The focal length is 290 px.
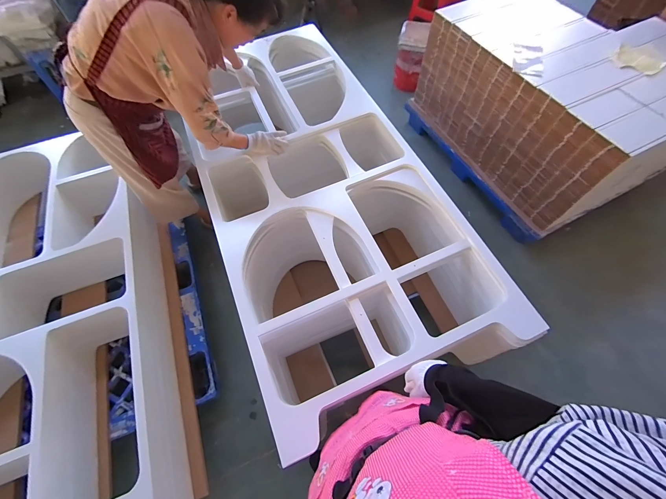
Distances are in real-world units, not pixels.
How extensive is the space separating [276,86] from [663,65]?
1778mm

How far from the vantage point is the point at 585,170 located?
117.0 cm

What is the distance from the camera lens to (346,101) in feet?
4.23

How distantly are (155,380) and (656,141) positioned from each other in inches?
85.82

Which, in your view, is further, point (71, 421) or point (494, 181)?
point (494, 181)

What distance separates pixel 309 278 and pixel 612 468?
3.906 feet

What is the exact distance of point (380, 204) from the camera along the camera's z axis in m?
1.98

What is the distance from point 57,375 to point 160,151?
88.6 centimetres

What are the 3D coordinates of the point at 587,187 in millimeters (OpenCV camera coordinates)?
(1062, -260, 1202)

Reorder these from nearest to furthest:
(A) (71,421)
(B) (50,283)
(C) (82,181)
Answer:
(A) (71,421)
(B) (50,283)
(C) (82,181)

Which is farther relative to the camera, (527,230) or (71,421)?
(527,230)

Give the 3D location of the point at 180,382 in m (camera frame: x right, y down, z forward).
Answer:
(-0.621, 0.544, 1.173)

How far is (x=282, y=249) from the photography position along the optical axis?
4.002ft

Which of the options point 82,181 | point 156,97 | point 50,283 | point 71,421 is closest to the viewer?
point 156,97

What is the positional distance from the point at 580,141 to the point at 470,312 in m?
0.82

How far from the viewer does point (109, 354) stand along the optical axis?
1.22m

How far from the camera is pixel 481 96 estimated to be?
1.48 m

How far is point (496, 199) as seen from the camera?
1.54m

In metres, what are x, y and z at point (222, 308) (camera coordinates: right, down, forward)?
(-0.580, 0.310, 1.509)

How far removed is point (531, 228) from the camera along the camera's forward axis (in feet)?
4.79

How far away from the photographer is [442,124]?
1790 mm

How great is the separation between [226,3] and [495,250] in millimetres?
1656

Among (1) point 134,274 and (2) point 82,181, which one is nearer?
(1) point 134,274
